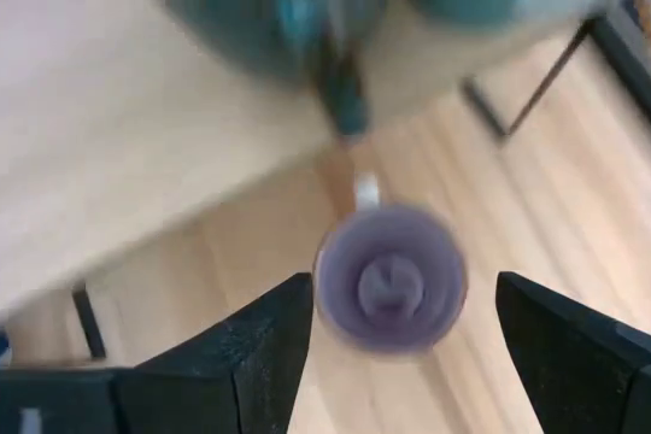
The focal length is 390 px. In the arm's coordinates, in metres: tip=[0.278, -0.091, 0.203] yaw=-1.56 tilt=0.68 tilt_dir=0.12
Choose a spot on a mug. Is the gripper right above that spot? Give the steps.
Mug: at (389, 280)
Where the gripper would land: (406, 316)
Error right in the picture ≈ -0.010 m
Error up in the picture ≈ 0.021 m
Picture right, in the arm's axes = (cos(yaw), sin(yaw)) = (cos(-1.56), sin(-1.56)) = (0.011, -1.000)
Picture up, in the arm's axes = (-sin(yaw), cos(yaw)) = (1.000, 0.011)
Move = error right × picture right + error up × picture up = -0.010 × (0.011, -1.000) + 0.021 × (1.000, 0.011) = (0.021, 0.010) m
New position = tip + move = (0.278, -0.091) + (0.021, 0.010) = (0.299, -0.081) m
Distance to move = √(0.021² + 0.010²) = 0.023 m
Lined up (within 0.02 m)? 0.023 ≥ 0.02, so no
